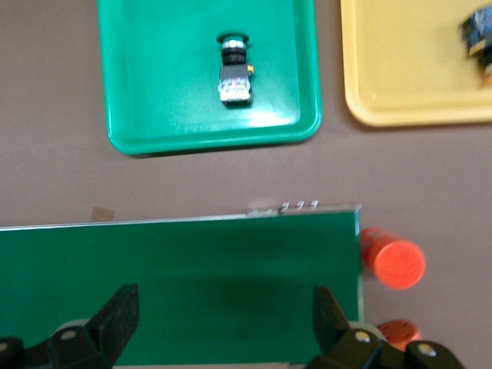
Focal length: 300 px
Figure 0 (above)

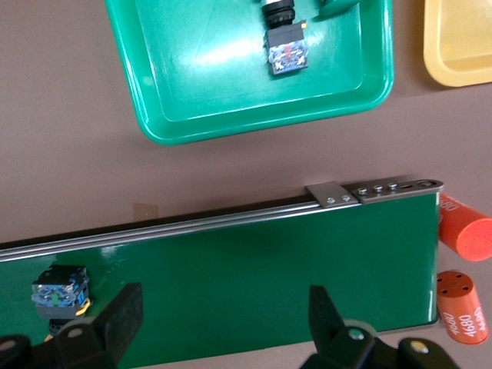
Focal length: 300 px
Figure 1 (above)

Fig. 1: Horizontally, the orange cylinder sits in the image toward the right.
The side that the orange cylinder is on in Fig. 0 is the right.
